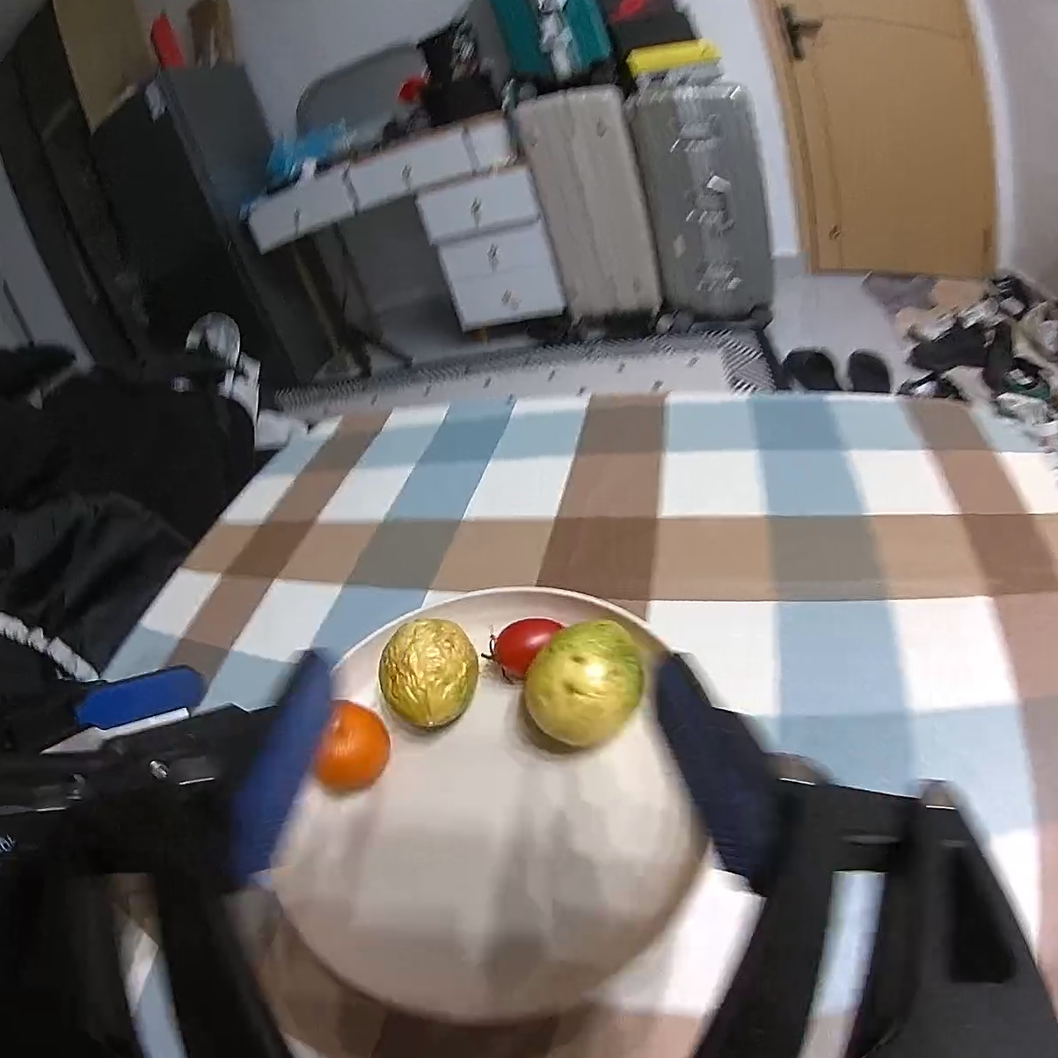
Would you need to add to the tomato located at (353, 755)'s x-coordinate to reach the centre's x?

Yes.

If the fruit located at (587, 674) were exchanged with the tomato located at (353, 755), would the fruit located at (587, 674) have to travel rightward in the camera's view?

No.

